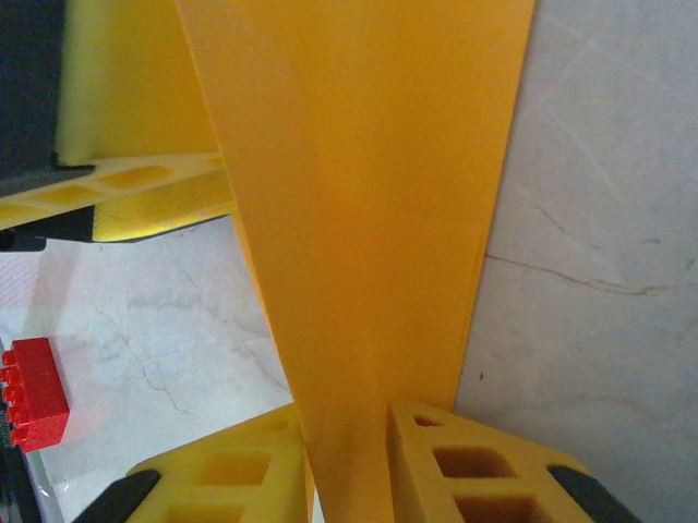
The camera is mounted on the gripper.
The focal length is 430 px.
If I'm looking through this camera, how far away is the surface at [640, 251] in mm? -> 68 millimetres
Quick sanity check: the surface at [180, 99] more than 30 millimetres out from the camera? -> yes
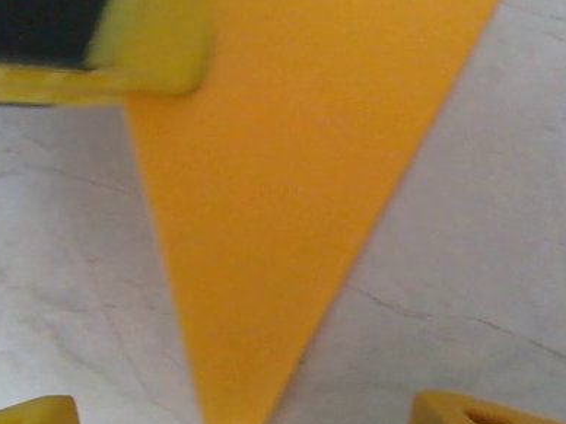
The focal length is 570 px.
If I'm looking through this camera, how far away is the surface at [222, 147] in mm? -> 146 millimetres
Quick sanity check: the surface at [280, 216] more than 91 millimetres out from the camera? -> yes
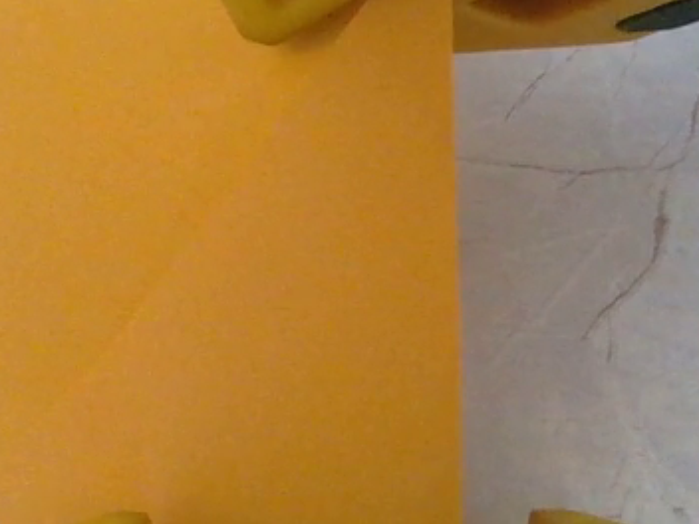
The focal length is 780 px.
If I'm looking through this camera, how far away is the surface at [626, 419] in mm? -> 120 millimetres
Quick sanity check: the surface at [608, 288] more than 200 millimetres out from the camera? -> no
